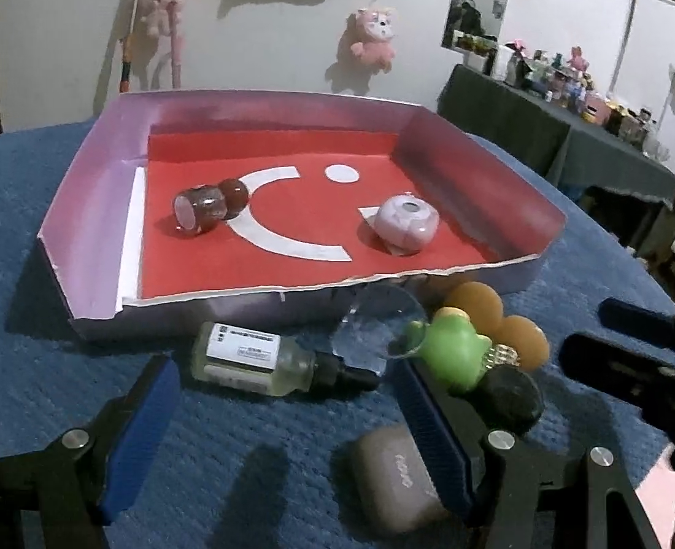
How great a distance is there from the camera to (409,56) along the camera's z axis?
1.331 metres

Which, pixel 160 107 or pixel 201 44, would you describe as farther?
pixel 201 44

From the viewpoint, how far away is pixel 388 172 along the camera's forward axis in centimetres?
37.4

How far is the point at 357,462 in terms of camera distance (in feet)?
0.465

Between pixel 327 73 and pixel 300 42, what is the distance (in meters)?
0.163

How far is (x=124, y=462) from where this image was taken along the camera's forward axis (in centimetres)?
6.6

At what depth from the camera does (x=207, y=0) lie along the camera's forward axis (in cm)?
97.3

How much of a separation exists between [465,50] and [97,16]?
1.469 metres

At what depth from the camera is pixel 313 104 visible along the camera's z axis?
34.1 centimetres

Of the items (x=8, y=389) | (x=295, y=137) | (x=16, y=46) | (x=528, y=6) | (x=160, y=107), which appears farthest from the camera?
(x=528, y=6)

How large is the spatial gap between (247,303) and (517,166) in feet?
1.723

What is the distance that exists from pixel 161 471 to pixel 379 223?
0.215 meters

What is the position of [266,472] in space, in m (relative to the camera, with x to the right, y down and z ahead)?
(-0.027, 0.083, 0.140)

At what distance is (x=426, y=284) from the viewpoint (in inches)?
8.20

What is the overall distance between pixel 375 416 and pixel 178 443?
0.301 feet

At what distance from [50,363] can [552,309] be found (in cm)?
33.8

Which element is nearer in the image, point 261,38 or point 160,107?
point 160,107

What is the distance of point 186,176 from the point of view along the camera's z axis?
300 millimetres

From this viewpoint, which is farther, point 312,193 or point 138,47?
point 138,47

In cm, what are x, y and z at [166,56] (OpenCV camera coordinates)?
(-56.9, -75.9, 105.5)

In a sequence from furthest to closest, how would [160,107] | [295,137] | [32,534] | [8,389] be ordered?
1. [295,137]
2. [160,107]
3. [8,389]
4. [32,534]

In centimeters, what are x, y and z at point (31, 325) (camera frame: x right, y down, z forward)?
(-16.6, 3.0, 15.6)

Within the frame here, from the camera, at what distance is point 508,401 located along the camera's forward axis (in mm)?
141
